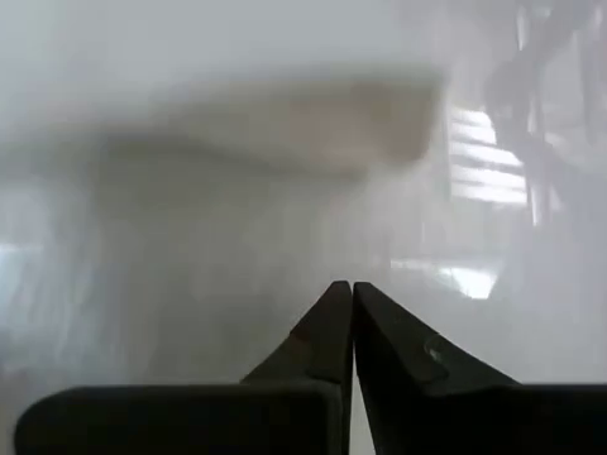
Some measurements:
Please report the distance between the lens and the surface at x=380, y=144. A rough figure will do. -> About 6 inches
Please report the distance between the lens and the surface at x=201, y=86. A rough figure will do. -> About 5 inches
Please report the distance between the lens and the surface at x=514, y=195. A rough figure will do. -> About 7 inches
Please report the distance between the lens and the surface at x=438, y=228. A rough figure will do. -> About 6 inches
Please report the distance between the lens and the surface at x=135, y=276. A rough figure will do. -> About 4 inches
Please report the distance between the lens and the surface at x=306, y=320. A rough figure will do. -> About 3 inches
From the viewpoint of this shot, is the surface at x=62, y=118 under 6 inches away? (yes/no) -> Yes
